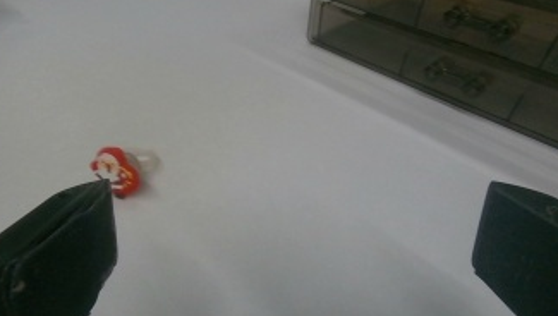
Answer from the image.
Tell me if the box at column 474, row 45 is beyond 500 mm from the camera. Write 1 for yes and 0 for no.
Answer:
0
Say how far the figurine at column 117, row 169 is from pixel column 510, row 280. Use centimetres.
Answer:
roughly 15 cm
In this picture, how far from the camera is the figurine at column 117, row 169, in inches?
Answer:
Looks like 7 in.
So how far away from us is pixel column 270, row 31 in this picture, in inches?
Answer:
13 in from the camera.
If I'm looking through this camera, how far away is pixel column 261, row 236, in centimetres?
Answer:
About 17 cm from the camera.
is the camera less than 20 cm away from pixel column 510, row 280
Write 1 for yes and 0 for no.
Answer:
1
